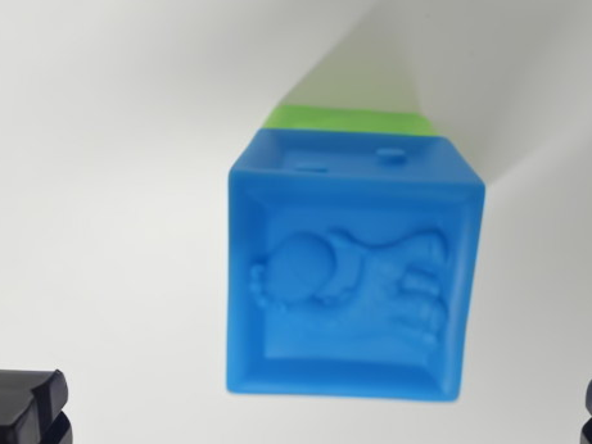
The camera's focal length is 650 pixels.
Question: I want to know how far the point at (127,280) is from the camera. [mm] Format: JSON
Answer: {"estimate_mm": 263}

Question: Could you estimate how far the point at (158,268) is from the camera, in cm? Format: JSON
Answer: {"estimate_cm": 26.0}

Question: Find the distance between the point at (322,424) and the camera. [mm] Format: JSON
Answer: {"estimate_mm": 277}

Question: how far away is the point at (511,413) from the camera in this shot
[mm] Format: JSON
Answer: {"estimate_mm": 269}

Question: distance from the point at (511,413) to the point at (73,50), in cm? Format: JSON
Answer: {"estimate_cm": 22.2}

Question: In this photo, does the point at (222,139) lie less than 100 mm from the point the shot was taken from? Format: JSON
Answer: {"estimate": false}

